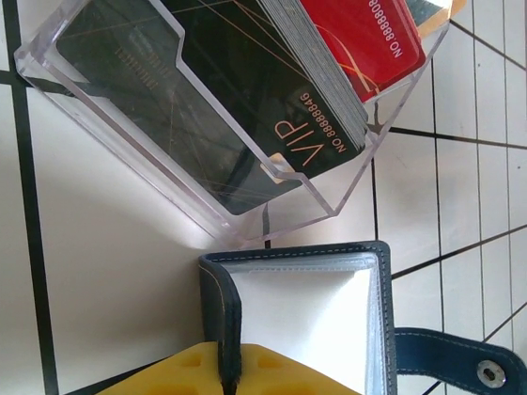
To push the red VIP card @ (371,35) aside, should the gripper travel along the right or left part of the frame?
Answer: Right.
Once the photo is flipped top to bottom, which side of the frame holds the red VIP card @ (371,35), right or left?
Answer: Right.
